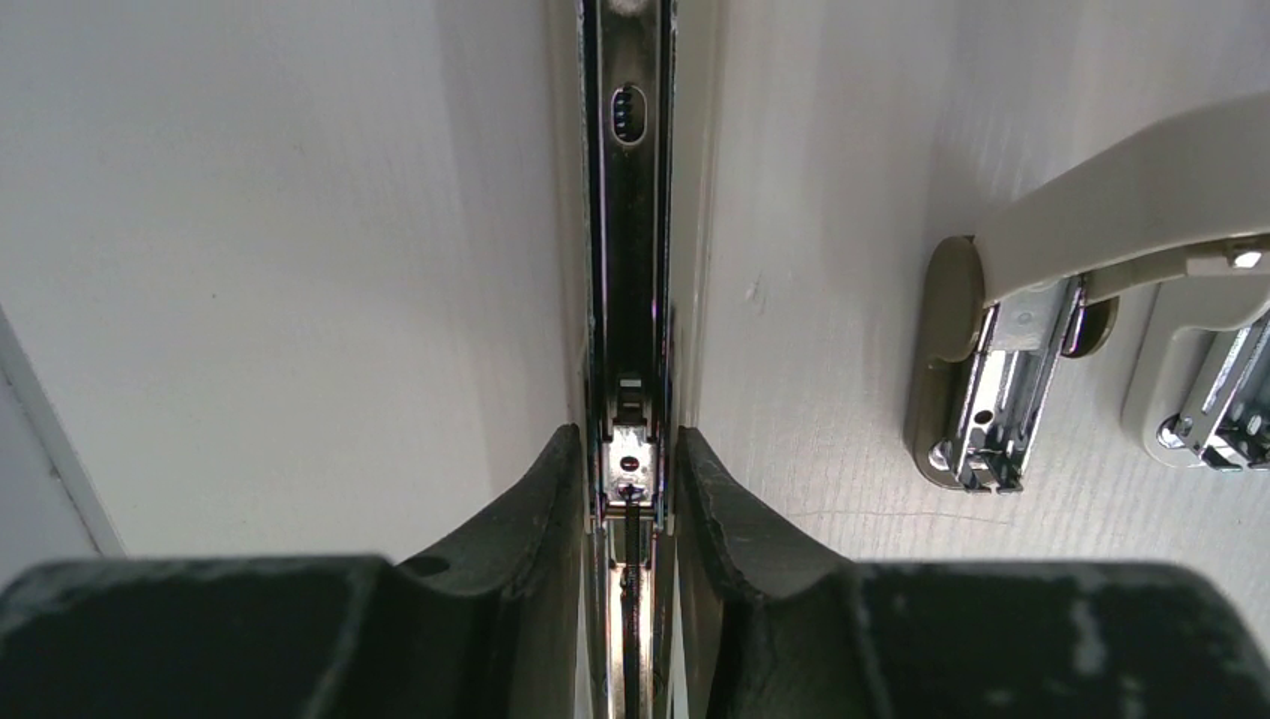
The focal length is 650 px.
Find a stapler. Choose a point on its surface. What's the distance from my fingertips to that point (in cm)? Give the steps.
Where the fingertips would meet: at (631, 440), depth ≈ 14.9 cm
Stapler: at (629, 225), depth ≈ 11.9 cm
Forward = object depth − fingertip depth = 11.9 − 14.9 = -3.0 cm
Right of the fingertips ≈ 0.0 cm
Down from the fingertips ≈ -4.3 cm
Distance = √(forward² + right² + down²) = √((-3.0)² + 0.0² + (-4.3)²) = 5.2 cm
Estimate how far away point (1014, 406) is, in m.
0.14
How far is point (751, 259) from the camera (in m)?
0.15
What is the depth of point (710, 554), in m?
0.08
